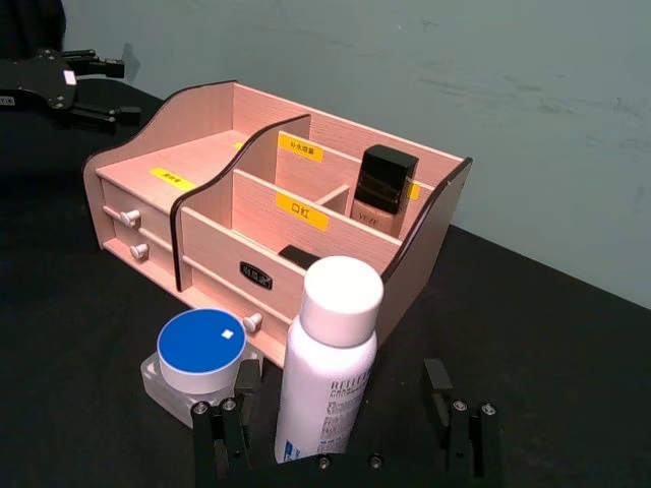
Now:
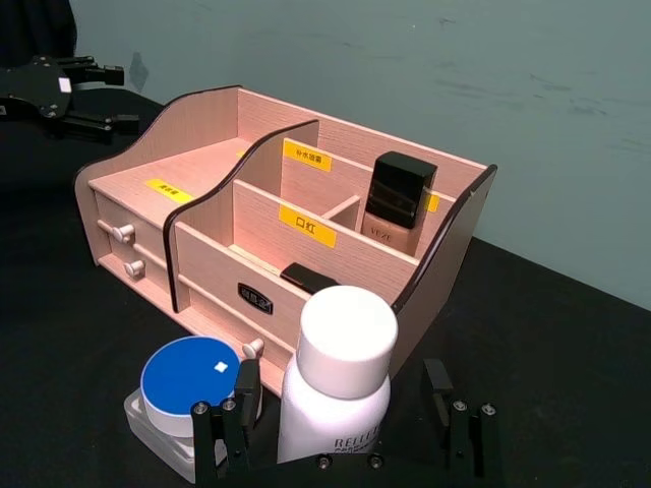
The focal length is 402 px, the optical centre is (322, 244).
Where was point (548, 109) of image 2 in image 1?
[521, 107]
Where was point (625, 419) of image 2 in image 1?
[579, 382]
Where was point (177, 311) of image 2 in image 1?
[180, 290]
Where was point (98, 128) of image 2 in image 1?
[102, 119]
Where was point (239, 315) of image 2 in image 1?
[240, 291]
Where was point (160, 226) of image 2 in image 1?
[166, 211]
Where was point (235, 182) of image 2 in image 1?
[235, 171]
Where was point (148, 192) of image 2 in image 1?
[152, 180]
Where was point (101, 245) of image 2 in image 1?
[106, 230]
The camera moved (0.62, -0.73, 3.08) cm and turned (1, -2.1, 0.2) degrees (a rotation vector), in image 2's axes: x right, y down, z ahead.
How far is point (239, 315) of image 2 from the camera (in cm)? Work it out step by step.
Match in image 1: (240, 291)
Lens distortion: small
Without the rotation = (240, 291) rotated by (-1, 2.1, -0.2) degrees = (255, 298)
Shift in y = 298 − 315 = -17 px
Pixels from centre = 298 − 244 = 54 px
Depth = (focal length × move down − pixels from centre × move ahead) ÷ shift = (402 × (-0.73) − 54 × 3.08) ÷ (-17) = (-293.46 − 166.32) ÷ (-17) = -459.78 ÷ (-17) = 27.0 cm
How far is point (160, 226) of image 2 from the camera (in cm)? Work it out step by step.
Match in image 1: (166, 211)
Lens distortion: small
Without the rotation = (166, 211) rotated by (-1, 2.1, -0.2) degrees = (183, 219)
Shift in x = 183 − 160 = 23 px
Pixels from centre = 183 − 322 = -139 px
Depth = (focal length × move right − pixels from centre × move ahead) ÷ shift = (402 × 0.62 − (-139) × 3.08) ÷ 23 = (249.24 − (-428.12)) ÷ 23 = 677.36 ÷ 23 = 29.5 cm
